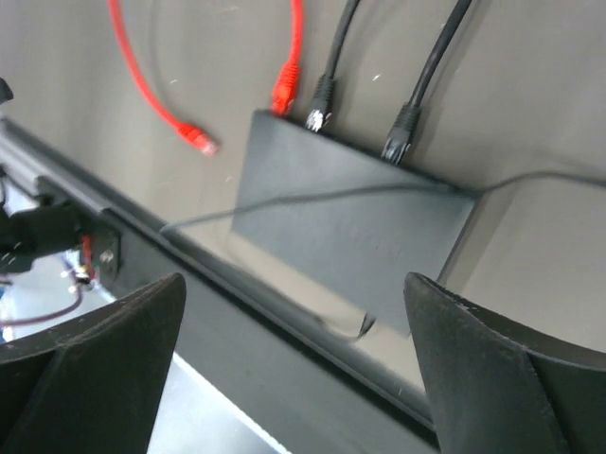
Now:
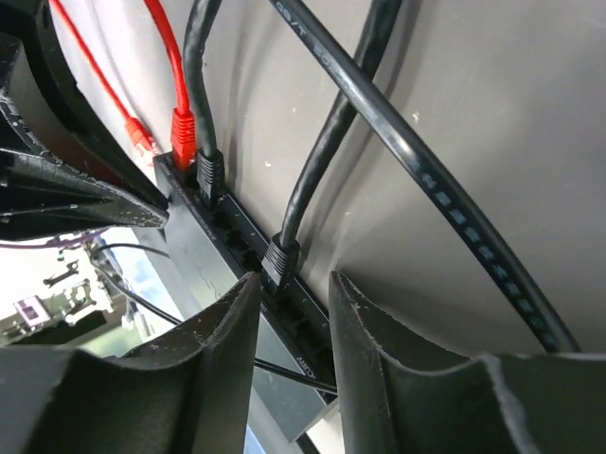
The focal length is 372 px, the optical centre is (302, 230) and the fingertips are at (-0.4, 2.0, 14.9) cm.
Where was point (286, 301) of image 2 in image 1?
[408, 168]
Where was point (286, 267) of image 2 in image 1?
[414, 126]
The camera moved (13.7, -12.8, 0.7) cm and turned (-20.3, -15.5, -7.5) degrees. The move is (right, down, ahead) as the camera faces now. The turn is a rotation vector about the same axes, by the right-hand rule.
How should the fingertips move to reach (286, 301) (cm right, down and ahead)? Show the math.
Match in image 1: (408, 168)
Lens distortion: small
Without the rotation = (408, 168) rotated by (20.3, 15.5, 7.5) degrees = (575, 24)
Disparity in x = 575 - 286 = 289 px
Pixels from centre = 575 - 302 = 273 px
Depth = (focal length × move right - pixels from centre × move ahead) / disparity = (372 × 13.7 - 273 × 0.7) / 289 = (5096.4 - 191.1) / 289 = 4905.3 / 289 = 17.0 cm
Right of the camera = (x - centre x) × depth / focal length = (286 - 302) × 17.0 / 372 = -0.7 cm
Down from the camera = (y - centre y) × depth / focal length = (301 - 230) × 17.0 / 372 = 3.2 cm
Offset = (right, down, depth) - fingertips = (-0.7, 3.2, 17.0) - (-0.4, 2.0, 14.9) = (-0.3, 1.2, 2.1) cm
Between the fingers? no
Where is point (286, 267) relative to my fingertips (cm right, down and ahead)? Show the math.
Match in image 1: (414, 126)
Lens distortion: small
Without the rotation = (414, 126) rotated by (20.3, 15.5, 7.5) degrees = (604, -41)
Disparity in x = 604 - 286 = 318 px
Pixels from centre = 604 - 302 = 302 px
Depth = (focal length × move right - pixels from centre × move ahead) / disparity = (372 × 13.7 - 302 × 0.7) / 318 = (5096.4 - 211.4) / 318 = 4885 / 318 = 15.4 cm
Right of the camera = (x - centre x) × depth / focal length = (286 - 302) × 15.4 / 372 = -0.7 cm
Down from the camera = (y - centre y) × depth / focal length = (267 - 230) × 15.4 / 372 = 1.5 cm
Offset = (right, down, depth) - fingertips = (-0.7, 1.5, 15.4) - (-0.4, 2.0, 14.9) = (-0.3, -0.5, 0.5) cm
Between the fingers? maybe
